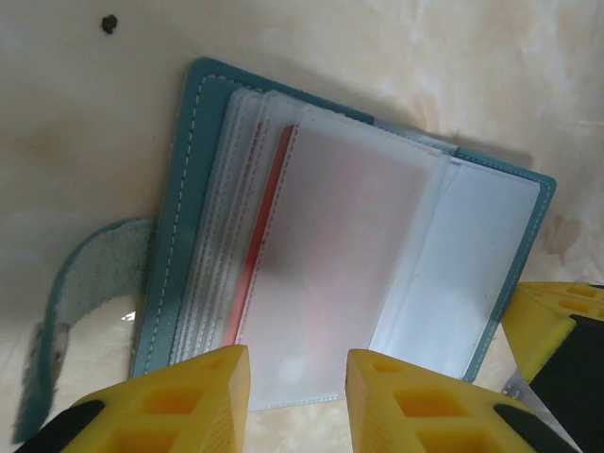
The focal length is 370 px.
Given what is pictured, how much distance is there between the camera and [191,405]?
72 millimetres

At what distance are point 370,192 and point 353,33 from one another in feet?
0.152

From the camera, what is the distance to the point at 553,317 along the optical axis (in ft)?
0.473

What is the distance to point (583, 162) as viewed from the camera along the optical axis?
19.7 centimetres

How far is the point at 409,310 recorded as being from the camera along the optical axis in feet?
0.481

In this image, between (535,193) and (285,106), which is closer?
(285,106)

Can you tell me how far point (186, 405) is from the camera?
0.072 metres

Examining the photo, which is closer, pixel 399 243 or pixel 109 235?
pixel 109 235

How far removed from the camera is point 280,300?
0.111 meters

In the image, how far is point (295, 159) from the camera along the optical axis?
0.099 meters

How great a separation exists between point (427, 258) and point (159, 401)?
106mm

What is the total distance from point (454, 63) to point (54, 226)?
0.133 m

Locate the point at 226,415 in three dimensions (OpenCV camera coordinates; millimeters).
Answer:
(-13, 35, 69)

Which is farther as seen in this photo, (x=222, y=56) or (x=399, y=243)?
(x=399, y=243)

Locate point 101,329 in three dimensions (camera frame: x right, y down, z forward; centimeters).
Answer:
(-5.3, 2.7, 10.0)

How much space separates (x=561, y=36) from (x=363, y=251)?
0.421ft

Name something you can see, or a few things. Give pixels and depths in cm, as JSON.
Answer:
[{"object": "pinkish plastic card", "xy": [348, 208], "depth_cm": 11.1}]

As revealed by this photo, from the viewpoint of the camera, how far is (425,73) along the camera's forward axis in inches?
4.91
